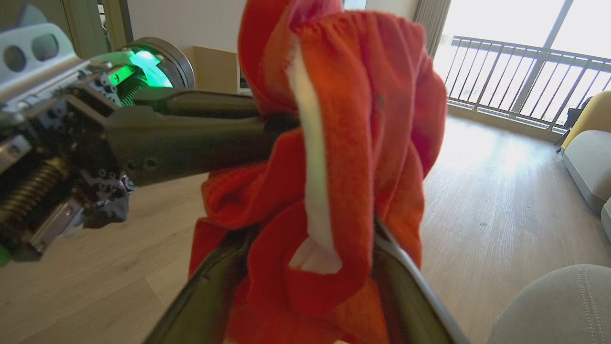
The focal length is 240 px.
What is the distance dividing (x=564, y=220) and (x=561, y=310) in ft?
3.892

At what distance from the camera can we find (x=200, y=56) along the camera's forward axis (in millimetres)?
1392

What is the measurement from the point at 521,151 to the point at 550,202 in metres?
0.999

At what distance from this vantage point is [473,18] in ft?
9.174

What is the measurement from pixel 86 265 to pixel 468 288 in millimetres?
1120

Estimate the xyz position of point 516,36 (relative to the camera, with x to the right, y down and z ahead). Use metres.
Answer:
(2.423, -1.552, 2.604)

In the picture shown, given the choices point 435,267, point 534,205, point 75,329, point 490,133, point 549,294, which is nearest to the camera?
point 549,294

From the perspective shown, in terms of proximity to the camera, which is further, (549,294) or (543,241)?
(543,241)

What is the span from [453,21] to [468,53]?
42.9 cm

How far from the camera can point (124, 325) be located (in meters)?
0.525

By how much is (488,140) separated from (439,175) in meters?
1.239

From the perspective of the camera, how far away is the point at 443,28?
9.089ft

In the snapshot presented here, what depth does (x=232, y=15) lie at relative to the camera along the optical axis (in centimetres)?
144.1

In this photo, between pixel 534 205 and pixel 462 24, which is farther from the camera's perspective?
pixel 462 24

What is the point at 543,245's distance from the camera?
0.928 metres

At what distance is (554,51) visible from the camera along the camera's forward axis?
242.5 centimetres

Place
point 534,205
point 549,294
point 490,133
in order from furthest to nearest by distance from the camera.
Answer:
point 490,133 → point 534,205 → point 549,294

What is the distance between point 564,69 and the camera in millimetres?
2407

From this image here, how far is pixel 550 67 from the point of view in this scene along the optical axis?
248.1 cm

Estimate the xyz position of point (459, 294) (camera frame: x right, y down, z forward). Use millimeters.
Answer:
(458, 365, 688)

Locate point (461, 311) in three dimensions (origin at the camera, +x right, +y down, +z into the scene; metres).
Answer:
(0.433, 0.386, 0.639)

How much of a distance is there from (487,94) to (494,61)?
0.379 metres

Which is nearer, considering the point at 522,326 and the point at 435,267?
the point at 522,326
